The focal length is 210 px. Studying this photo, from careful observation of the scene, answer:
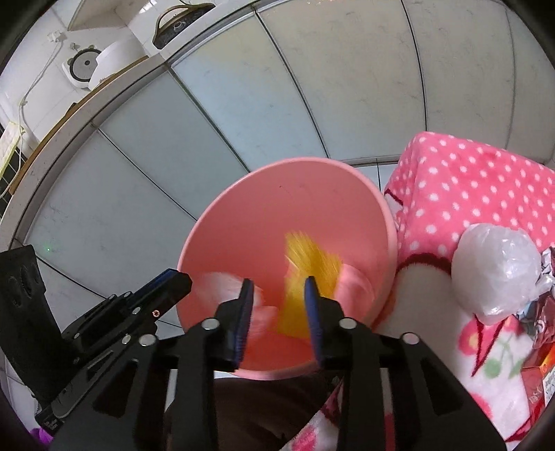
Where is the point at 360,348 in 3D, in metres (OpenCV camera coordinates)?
(0.029, 0.042, 0.063)

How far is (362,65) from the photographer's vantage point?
1.453 feet

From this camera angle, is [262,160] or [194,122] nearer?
[194,122]

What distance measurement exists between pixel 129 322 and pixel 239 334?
7.7 cm

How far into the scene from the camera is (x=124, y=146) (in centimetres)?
45.1

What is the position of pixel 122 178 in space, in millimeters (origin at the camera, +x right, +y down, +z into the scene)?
(-422, -137, 459)

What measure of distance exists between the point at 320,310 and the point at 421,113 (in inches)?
28.99

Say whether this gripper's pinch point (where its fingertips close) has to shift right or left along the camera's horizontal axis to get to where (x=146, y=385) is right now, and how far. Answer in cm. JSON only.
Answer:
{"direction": "left", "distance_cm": 4.1}

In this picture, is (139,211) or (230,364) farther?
(139,211)

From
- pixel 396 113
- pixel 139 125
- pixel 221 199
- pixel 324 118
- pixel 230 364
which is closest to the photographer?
pixel 230 364

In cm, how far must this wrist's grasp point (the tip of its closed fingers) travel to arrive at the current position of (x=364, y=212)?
11.2

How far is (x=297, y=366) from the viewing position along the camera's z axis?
0.12m

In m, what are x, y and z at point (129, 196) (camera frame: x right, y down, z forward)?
(-0.408, -0.089, 0.483)

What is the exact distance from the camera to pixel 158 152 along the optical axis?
55.8 cm

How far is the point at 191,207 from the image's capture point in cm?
68.8

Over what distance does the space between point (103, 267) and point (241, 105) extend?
678mm

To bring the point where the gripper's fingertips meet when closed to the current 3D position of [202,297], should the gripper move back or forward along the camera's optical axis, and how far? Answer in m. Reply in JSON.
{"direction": "forward", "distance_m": 0.097}

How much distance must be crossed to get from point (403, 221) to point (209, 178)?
725 millimetres

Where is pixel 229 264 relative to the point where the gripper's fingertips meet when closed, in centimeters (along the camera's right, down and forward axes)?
(-6.7, 1.2, 15.3)

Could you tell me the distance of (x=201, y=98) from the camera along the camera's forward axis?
2.148ft

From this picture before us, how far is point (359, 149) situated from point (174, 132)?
0.66 meters

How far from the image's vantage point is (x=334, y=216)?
0.851 ft

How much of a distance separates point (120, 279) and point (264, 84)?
0.72m

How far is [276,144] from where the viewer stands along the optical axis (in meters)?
0.80

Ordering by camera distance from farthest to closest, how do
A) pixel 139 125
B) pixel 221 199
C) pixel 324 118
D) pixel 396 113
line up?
pixel 324 118 > pixel 396 113 > pixel 139 125 > pixel 221 199

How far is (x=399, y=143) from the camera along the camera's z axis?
2.089ft

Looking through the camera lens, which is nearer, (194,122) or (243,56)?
(243,56)
